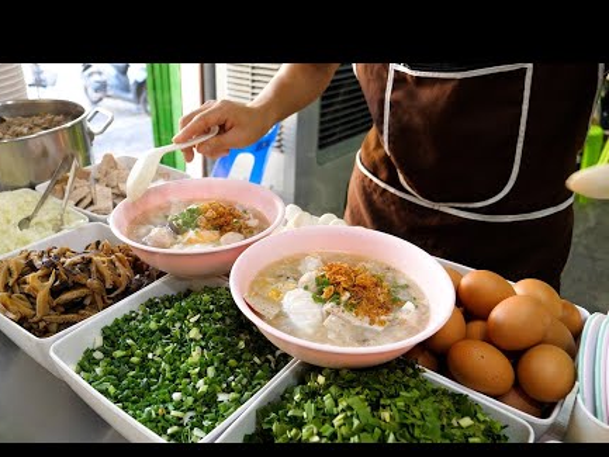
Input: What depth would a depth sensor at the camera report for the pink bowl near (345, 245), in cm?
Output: The distance from the camera to the pink bowl near (345, 245) comes out to 64.5 cm.
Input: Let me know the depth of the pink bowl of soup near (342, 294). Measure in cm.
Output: In camera coordinates, the pink bowl of soup near (342, 294) has a depth of 58.0 cm.
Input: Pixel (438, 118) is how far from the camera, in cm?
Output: The distance from the camera to pixel (438, 118) is 74.4 cm.
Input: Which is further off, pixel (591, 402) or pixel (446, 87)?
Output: Between pixel (446, 87) and pixel (591, 402), the one that lies farther from the camera is pixel (446, 87).
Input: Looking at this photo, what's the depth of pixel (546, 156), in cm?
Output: Seen from the camera, pixel (546, 156) lies at a depth of 74.5 cm.
